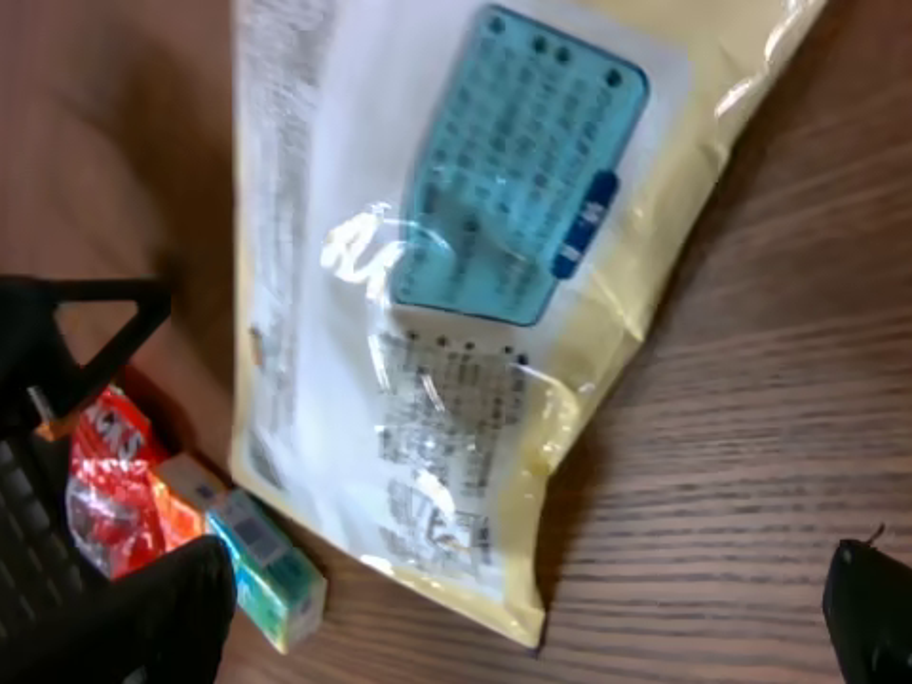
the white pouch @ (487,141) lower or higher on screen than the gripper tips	higher
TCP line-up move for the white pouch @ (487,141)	left by 1 cm, then up by 6 cm
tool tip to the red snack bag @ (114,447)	38 cm
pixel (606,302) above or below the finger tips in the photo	above
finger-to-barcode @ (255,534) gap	27 cm
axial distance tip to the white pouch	5 cm
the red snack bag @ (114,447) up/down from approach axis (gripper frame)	down by 14 cm
